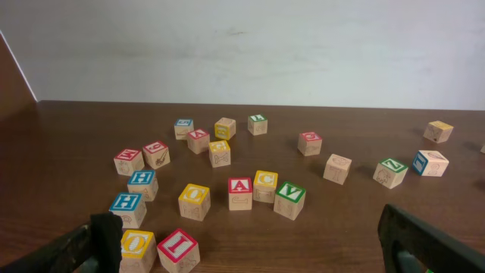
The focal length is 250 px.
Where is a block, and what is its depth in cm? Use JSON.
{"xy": [194, 198], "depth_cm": 29.9}
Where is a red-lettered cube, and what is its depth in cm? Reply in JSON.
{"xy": [129, 159], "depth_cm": 36.5}
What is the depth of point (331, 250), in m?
0.28
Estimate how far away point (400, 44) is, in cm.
54.1
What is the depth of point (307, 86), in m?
0.60
